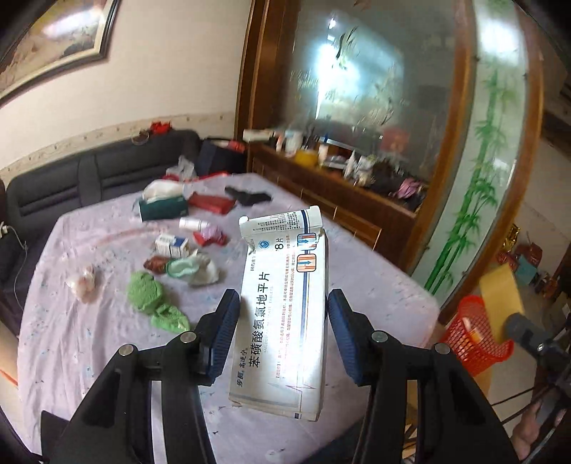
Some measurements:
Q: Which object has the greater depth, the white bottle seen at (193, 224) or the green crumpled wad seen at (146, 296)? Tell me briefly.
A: The white bottle is deeper.
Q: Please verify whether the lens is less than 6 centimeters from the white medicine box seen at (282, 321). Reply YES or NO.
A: NO.
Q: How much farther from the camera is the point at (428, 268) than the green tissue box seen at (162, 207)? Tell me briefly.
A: Looks like 19.9 centimeters.
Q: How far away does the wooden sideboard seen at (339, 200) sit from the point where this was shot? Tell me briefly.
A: Close to 85.1 centimeters.
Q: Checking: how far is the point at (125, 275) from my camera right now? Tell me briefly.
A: Around 38.5 centimeters.
